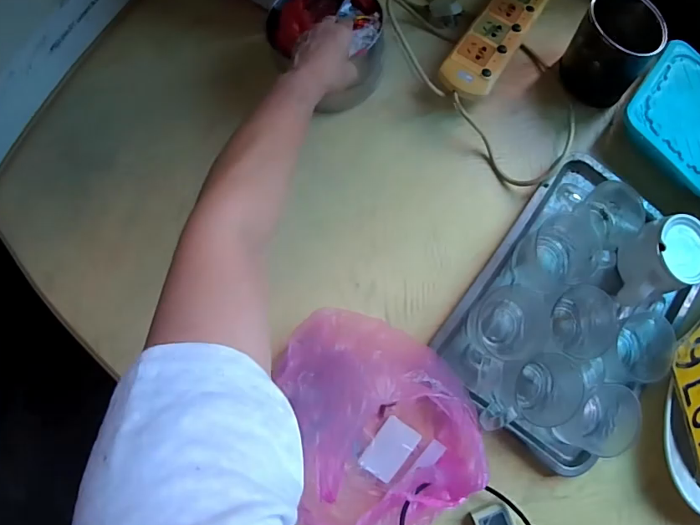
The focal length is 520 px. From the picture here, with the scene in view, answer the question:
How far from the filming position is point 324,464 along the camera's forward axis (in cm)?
44.3

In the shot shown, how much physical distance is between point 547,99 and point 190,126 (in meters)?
0.481

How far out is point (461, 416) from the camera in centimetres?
50.2

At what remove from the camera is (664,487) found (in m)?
0.525

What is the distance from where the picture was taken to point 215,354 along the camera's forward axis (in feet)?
0.757

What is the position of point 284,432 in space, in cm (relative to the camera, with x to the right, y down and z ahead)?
(-3.0, 7.7, 22.5)

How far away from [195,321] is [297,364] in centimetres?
28.0

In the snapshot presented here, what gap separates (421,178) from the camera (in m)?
0.627

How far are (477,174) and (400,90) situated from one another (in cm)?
14.8

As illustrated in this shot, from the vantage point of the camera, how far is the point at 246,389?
0.738 ft

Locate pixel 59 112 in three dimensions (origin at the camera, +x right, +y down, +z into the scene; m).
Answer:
(-0.439, -0.228, 0.668)

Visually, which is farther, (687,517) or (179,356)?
(687,517)

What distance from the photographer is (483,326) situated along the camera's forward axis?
59.4 centimetres

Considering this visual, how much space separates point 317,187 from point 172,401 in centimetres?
46.2

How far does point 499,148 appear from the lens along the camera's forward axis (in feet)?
2.040

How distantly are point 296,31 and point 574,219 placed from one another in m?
0.379

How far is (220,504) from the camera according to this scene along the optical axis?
0.164 metres

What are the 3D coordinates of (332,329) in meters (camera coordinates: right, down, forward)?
(-0.019, 0.072, 0.554)

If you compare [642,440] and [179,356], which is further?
[642,440]

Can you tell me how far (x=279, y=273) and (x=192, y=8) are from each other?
419 mm
